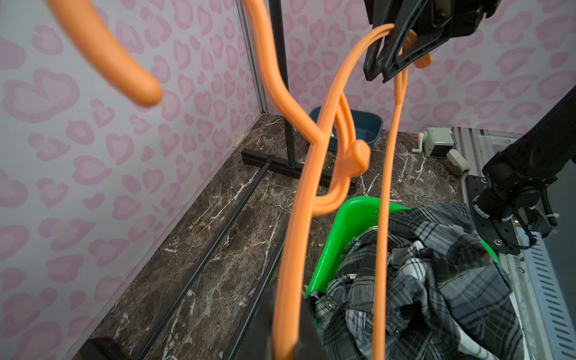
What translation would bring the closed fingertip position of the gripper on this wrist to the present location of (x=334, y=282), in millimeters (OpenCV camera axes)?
(87, 108, 235)

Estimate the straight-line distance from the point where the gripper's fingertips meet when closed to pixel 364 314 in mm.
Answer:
221

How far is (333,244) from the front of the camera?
0.391 metres

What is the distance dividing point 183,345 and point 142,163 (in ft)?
1.287

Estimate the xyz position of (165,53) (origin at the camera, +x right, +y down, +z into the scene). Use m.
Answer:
(-0.287, -0.293, 0.499)

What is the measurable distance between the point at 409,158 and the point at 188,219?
692mm

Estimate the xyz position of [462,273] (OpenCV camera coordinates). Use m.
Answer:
(0.237, 0.116, 0.263)

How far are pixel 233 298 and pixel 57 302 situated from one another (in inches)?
13.63

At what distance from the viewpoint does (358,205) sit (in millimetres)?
436

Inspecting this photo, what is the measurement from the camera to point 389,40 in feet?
0.509

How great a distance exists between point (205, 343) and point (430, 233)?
17.57 inches

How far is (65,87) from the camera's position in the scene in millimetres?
357

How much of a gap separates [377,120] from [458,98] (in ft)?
0.804

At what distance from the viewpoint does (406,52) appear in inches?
6.70

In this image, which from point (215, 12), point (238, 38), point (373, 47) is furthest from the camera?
point (238, 38)

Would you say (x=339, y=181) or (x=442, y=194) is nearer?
(x=339, y=181)

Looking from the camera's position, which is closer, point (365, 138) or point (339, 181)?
point (339, 181)

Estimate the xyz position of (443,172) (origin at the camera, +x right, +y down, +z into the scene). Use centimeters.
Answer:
(46.8, -1.8, 57.9)

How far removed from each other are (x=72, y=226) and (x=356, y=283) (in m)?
0.541

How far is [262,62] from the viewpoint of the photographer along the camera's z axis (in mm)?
71

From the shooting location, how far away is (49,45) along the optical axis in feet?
1.084

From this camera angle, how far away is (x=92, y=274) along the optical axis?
44.9 centimetres

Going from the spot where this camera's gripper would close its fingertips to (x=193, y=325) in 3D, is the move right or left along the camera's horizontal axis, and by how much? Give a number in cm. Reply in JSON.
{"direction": "left", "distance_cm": 18.1}

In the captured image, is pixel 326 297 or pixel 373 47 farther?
pixel 326 297

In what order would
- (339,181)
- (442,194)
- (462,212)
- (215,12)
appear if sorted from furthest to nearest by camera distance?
(215,12)
(442,194)
(462,212)
(339,181)

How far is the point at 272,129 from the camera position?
81.8 centimetres

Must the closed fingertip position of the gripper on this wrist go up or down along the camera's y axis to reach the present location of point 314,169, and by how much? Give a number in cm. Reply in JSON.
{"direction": "up", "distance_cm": 5.4}
